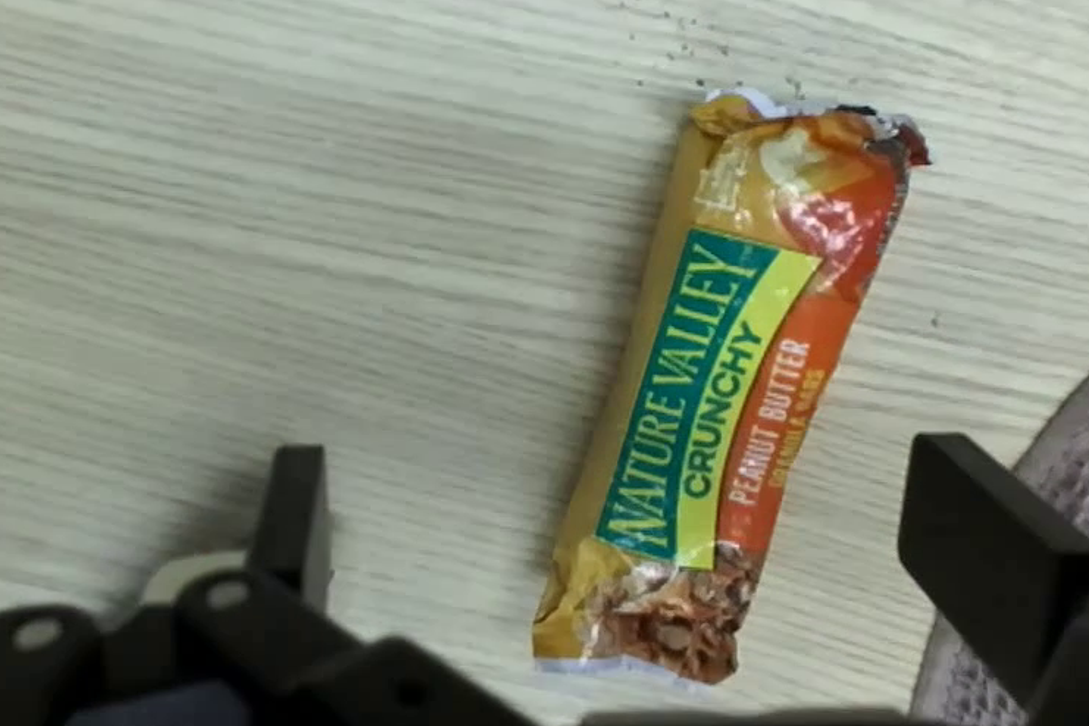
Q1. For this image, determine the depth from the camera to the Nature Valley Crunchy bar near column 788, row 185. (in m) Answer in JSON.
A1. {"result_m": 0.198}

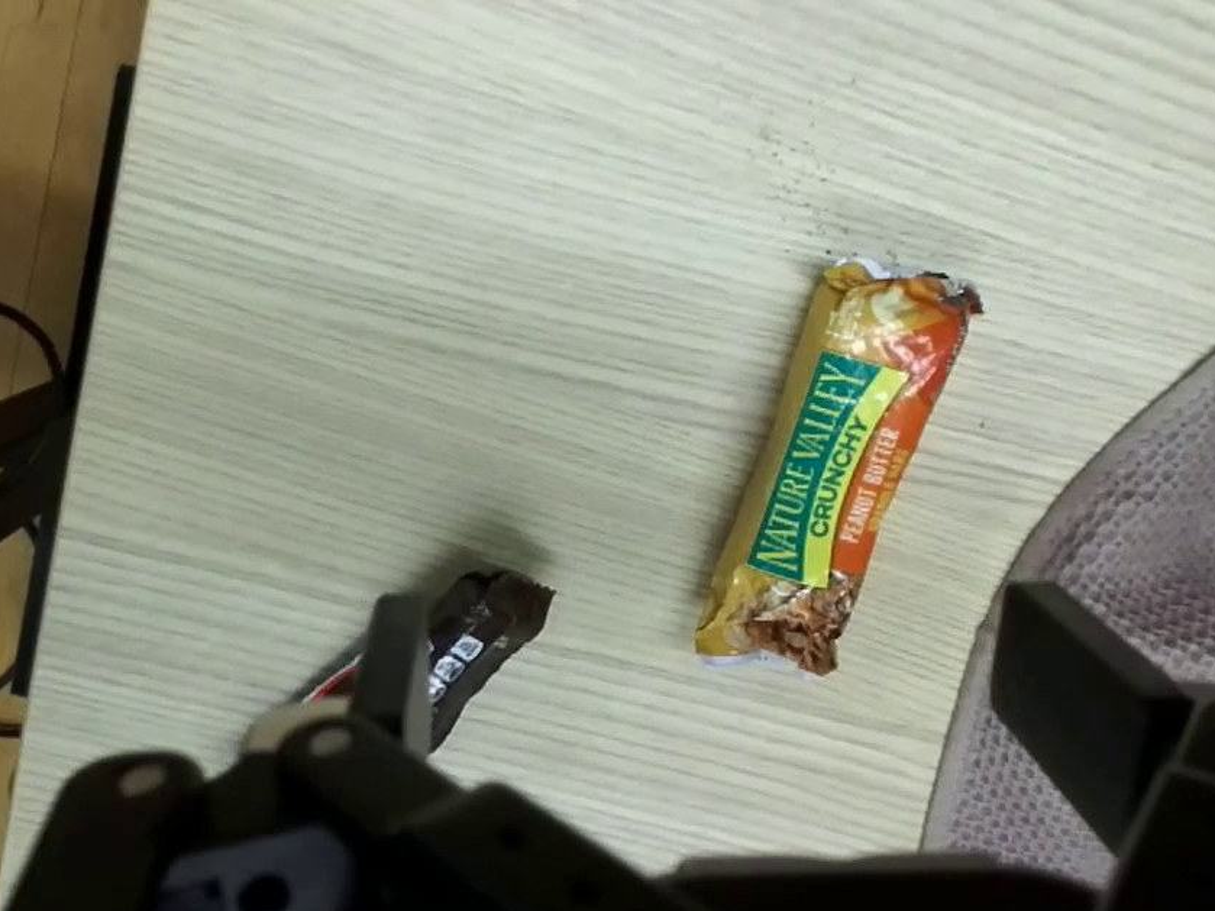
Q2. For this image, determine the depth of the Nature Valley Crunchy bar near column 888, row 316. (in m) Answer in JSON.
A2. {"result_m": 0.291}

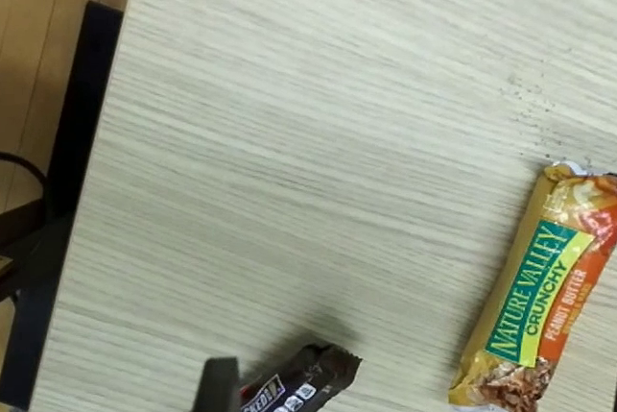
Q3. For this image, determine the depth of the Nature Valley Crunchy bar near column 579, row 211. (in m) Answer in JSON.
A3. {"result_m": 0.307}

